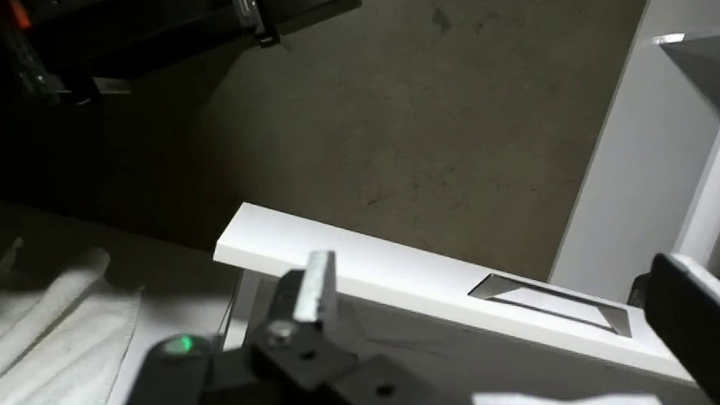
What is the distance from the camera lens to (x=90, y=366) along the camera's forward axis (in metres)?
0.726

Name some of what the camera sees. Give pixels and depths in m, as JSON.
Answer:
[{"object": "hanging cloth", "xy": [29, 366], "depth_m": 0.692}]

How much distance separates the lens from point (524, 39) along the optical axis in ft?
4.597

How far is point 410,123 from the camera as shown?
1.419 metres

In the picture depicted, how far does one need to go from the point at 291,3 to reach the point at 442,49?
14.82 inches

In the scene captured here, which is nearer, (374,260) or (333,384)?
(333,384)

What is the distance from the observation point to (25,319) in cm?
75.2

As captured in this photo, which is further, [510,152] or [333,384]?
[510,152]

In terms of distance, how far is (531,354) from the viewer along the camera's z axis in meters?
0.610

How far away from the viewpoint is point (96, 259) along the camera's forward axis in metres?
0.941

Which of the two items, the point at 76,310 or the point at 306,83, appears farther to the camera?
the point at 306,83

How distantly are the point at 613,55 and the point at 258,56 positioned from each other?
87.3 cm

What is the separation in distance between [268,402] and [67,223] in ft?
4.378

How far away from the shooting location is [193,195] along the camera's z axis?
1.408 meters

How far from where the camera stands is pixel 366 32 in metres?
1.374

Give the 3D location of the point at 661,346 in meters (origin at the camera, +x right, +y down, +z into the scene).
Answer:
(0.297, 0.142, 0.552)

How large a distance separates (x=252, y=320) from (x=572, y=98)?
1.142 meters

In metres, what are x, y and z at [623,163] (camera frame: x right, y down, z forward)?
(0.645, -0.097, 1.383)
